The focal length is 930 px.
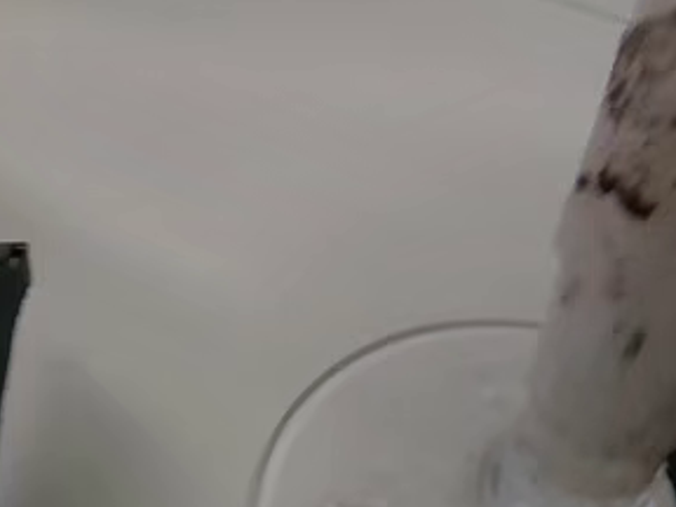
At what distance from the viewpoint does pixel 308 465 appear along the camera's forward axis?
115 mm

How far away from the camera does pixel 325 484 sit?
0.113 meters

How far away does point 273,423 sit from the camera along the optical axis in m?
0.119

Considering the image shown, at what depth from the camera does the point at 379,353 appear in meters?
0.128

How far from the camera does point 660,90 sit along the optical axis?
0.064 m

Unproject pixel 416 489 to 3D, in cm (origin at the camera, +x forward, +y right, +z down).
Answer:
(11.3, 0.9, 2.8)

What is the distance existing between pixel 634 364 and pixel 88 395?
7.0 centimetres

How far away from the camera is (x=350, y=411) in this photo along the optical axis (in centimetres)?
12.1

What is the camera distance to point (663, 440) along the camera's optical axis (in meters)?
0.084

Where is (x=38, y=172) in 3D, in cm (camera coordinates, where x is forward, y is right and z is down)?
(15.5, -5.2, -1.4)

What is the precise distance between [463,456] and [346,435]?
1.4 cm

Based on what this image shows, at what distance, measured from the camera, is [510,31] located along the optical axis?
20.5 centimetres

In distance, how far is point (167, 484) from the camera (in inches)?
4.36

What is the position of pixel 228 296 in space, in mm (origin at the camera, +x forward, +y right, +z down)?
(134, -16, 6)
